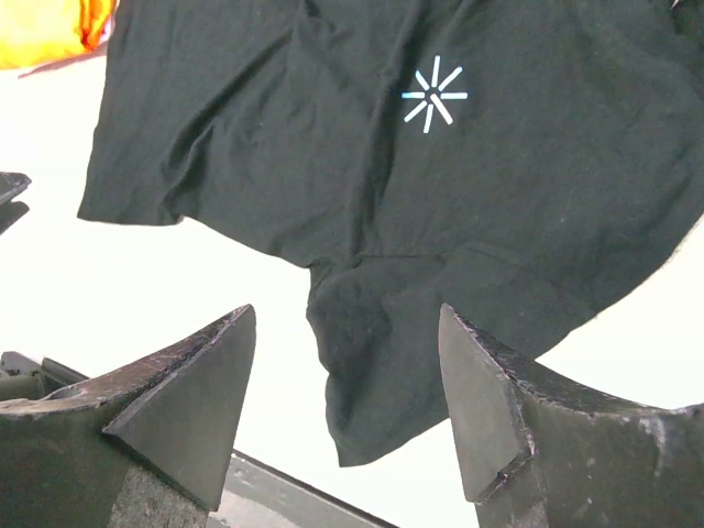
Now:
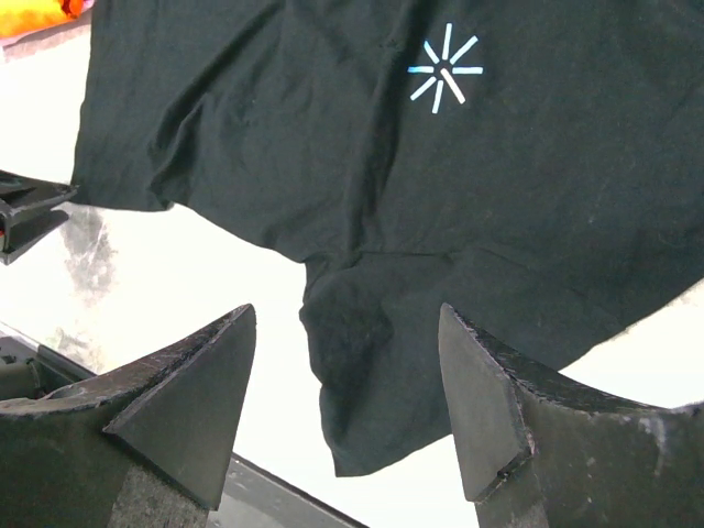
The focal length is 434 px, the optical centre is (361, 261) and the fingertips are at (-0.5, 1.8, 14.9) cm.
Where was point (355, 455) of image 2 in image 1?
[358, 444]
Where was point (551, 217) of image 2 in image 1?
[529, 219]
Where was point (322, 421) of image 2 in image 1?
[327, 411]
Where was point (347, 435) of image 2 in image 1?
[350, 423]
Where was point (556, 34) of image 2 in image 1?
[528, 65]
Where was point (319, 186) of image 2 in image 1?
[322, 198]
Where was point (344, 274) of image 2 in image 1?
[347, 275]
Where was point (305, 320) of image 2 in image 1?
[311, 317]
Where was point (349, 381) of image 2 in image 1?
[352, 371]
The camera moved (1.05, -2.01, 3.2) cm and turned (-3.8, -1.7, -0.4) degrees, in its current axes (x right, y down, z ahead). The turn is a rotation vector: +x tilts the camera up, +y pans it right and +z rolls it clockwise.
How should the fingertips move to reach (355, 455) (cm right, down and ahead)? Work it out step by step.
Same point in image 1: (358, 444)
Lens distortion: small
Corrected for the turn = (358, 444) rotated by (3.8, 1.7, 0.4) degrees = (370, 411)
Disparity in y = 411 - 455 = -44 px
Pixels from centre = 411 - 261 = 150 px
Depth = (focal length * move down - pixels from centre * move ahead) / disparity = (434 * (-2.01) - 150 * 3.2) / (-44) = (-872.34 - 480) / (-44) = -1352.34 / (-44) = 30.7 cm
Right of the camera = (x - centre x) * depth / focal length = (355 - 361) * 30.7 / 434 = -0.4 cm
Down from the camera = (y - centre y) * depth / focal length = (455 - 261) * 30.7 / 434 = 13.7 cm
Offset = (right, down, depth) - fingertips = (-0.4, 13.7, 30.7) - (-0.5, 1.8, 14.9) = (0.1, 11.9, 15.8) cm
Between the fingers? no
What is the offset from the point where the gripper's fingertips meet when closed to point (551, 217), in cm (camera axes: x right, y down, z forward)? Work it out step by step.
Same point in image 1: (529, 219)
Lens distortion: small
Corrected for the turn = (529, 219) rotated by (3.8, 1.7, 0.4) degrees = (546, 190)
Disparity in y = 190 - 217 = -27 px
Pixels from centre = 190 - 261 = -71 px
Depth = (focal length * move down - pixels from centre * move ahead) / disparity = (434 * (-2.01) - (-71) * 3.2) / (-27) = (-872.34 - (-227.2)) / (-27) = -645.14 / (-27) = 23.9 cm
Right of the camera: about 10.6 cm
Down from the camera: about -2.5 cm
Offset = (right, down, depth) - fingertips = (10.6, -2.5, 23.9) - (-0.5, 1.8, 14.9) = (11.1, -4.3, 9.0) cm
Between the fingers? no
